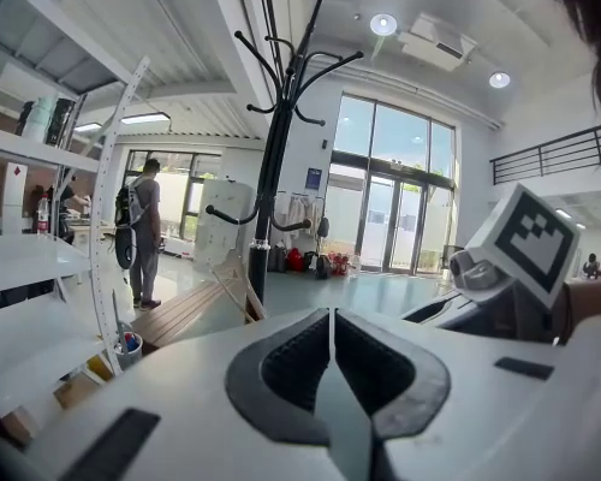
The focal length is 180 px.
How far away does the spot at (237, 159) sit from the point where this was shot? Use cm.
387.7 cm
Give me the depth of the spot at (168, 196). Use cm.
416.7 cm
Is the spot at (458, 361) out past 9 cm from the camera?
No
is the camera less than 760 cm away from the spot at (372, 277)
Yes
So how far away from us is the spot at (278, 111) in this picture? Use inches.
16.3 in
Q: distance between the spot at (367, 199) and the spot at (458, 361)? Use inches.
169.2 in
